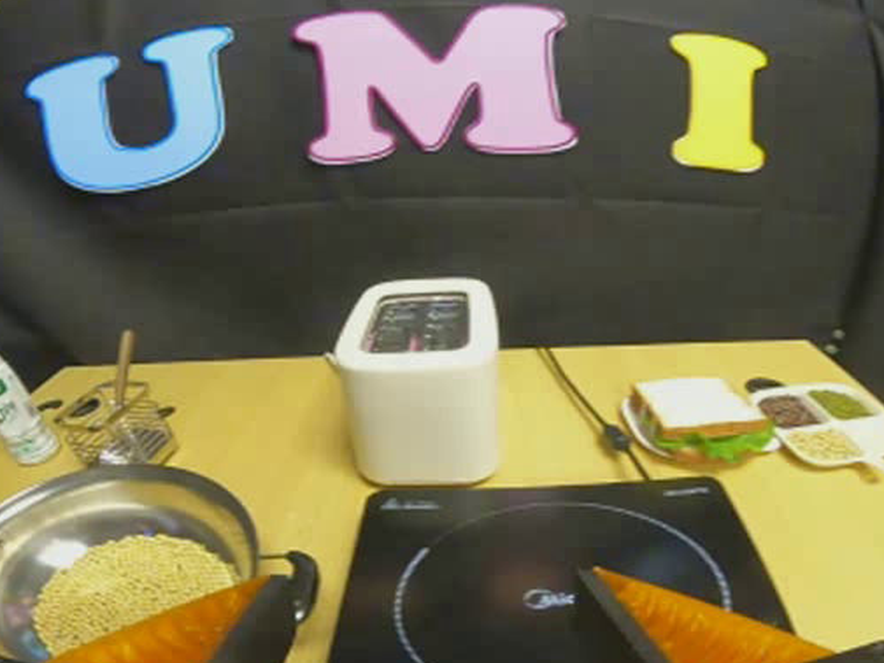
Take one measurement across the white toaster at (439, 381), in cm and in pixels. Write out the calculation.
Real size ~ 11.7 cm
Edge pixels: (341, 383), (499, 380)
Size in the image = sqrt((499 - 341)**2 + (383 - 380)**2) = 158 px
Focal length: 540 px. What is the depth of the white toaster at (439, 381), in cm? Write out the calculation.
Depth = focal length * real size / size in the image = 540 * 11.7 / 158 = 40.0 cm
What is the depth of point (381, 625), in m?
0.286
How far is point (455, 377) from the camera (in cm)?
38.5
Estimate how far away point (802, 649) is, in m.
0.078
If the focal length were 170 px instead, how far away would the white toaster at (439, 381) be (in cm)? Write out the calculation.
Depth = focal length * real size / size in the image = 170 * 11.7 / 158 = 12.6 cm
